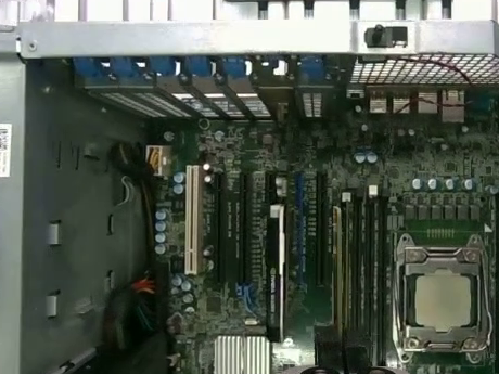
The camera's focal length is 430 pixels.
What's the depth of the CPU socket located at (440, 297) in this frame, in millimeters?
Somewhere near 336 millimeters.
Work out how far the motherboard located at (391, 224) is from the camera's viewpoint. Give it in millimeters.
Roughly 345 millimeters from the viewpoint.
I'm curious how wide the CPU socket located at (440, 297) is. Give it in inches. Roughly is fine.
It measures about 3 inches.
